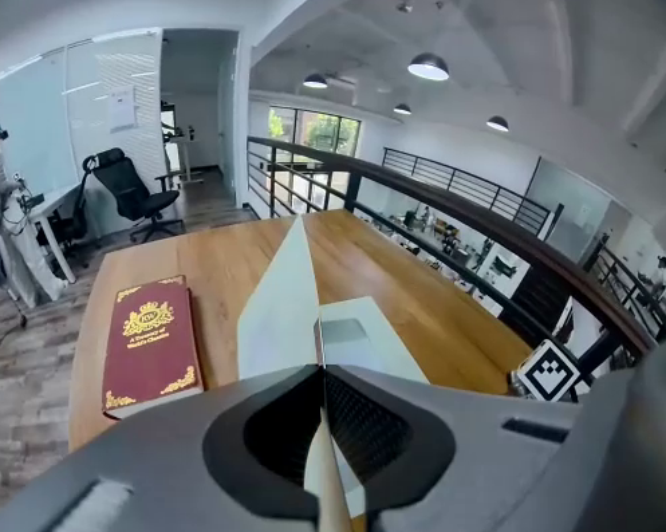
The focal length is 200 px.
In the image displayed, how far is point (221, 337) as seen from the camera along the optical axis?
35.2 centimetres

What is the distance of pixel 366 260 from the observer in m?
0.644

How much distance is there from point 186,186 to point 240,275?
4.095 m

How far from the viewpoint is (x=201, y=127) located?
368.5cm

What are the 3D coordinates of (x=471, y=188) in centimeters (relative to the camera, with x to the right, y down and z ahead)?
(405.2, -226.4, 512.2)

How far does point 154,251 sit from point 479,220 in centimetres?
107.6

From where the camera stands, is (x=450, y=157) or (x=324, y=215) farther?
(x=450, y=157)

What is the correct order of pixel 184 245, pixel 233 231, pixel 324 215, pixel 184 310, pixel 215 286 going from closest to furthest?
pixel 184 310
pixel 215 286
pixel 184 245
pixel 233 231
pixel 324 215

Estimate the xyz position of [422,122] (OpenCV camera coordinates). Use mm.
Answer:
(2969, -4654, 5525)

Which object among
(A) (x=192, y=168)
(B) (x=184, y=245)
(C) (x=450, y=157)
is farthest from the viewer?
(C) (x=450, y=157)

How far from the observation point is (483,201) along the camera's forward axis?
4.960 meters

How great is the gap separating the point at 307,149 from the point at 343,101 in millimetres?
5016

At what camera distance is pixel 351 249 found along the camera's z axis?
2.226 feet

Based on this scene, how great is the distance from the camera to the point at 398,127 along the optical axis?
6.299 m

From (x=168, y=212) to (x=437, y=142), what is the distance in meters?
7.091

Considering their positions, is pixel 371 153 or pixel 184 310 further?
pixel 371 153

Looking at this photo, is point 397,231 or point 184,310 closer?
point 184,310

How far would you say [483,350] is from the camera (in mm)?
417

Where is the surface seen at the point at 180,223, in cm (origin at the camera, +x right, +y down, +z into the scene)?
(-183.8, -52.6, 204.5)

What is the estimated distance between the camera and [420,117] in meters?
5.362

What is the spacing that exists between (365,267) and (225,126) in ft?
10.524

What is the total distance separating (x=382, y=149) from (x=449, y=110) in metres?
2.859

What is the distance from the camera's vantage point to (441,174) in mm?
5730
